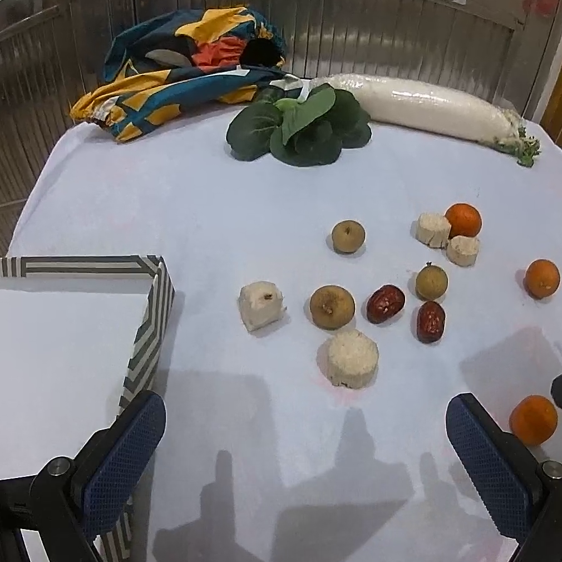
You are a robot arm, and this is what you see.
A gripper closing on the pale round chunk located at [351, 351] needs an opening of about 0.029 m.
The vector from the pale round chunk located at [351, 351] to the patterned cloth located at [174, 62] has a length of 0.507 m.
